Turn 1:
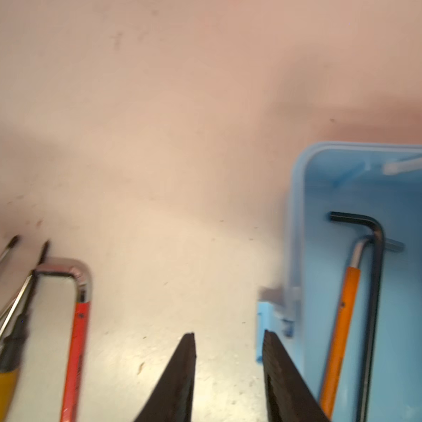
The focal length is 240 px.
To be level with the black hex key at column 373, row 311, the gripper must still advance 83 mm.
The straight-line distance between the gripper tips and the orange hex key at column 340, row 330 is 156 mm.
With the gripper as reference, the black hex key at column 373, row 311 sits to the right.
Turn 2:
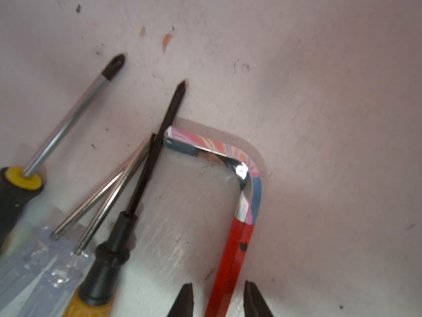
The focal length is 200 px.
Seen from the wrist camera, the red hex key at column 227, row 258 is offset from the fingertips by 7 mm right.
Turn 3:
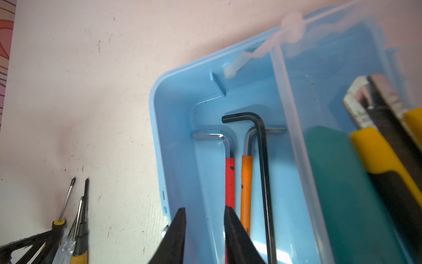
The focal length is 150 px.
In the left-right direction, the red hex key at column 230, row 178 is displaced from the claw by 32 mm right.
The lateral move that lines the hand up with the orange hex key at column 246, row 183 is 50 mm right.
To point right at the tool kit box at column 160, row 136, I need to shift 35 mm left and 27 mm up.
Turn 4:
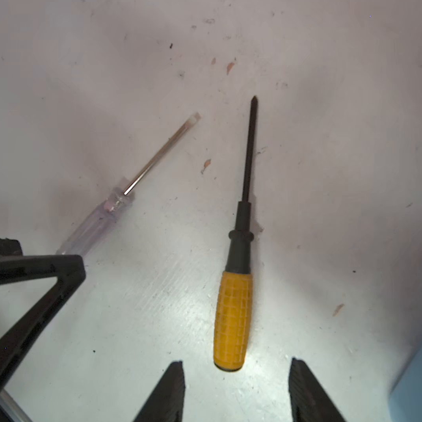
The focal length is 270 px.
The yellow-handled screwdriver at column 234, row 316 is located 62 mm from the end effector's fingertips.
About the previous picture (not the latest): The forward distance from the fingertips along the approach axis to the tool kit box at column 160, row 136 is 49 mm.
